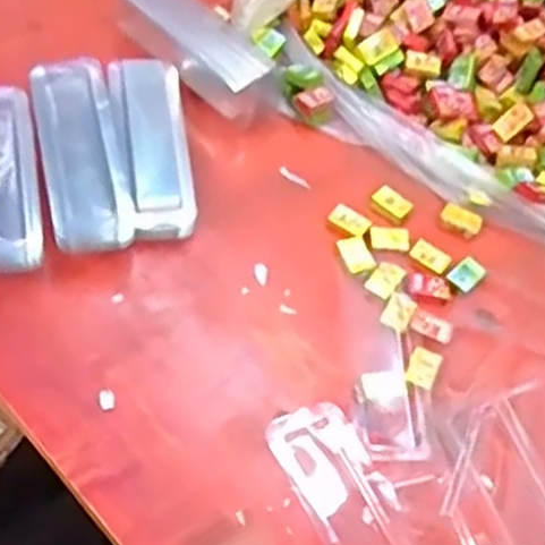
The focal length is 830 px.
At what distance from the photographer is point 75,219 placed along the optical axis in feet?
1.655

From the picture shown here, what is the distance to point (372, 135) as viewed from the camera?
1.968ft

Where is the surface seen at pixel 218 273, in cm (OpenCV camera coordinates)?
(-3.5, 0.2, 52.3)

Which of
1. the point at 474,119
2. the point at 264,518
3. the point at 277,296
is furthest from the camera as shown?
the point at 474,119

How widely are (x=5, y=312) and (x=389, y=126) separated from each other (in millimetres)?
294

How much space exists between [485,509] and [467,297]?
0.142m

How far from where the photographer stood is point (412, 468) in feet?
1.473

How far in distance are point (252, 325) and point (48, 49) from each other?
289 mm

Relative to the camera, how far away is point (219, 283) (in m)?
0.519

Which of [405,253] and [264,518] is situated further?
[405,253]

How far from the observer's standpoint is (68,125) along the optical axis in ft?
1.794

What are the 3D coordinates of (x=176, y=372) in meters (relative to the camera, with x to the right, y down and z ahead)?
(-0.056, 0.059, 0.476)

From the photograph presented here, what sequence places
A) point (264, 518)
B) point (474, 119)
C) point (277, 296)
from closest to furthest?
point (264, 518), point (277, 296), point (474, 119)

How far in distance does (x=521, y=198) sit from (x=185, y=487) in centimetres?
30.3

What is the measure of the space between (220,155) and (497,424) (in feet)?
0.870

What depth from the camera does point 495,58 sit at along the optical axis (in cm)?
64.1

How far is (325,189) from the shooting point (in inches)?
22.59

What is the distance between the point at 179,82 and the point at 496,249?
250mm

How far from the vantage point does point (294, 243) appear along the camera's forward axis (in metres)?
0.544

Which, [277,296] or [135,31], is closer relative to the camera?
[277,296]

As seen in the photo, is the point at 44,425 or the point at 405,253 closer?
the point at 44,425

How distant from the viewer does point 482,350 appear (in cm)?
51.0

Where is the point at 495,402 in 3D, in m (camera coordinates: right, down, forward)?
(0.127, 0.075, 0.475)
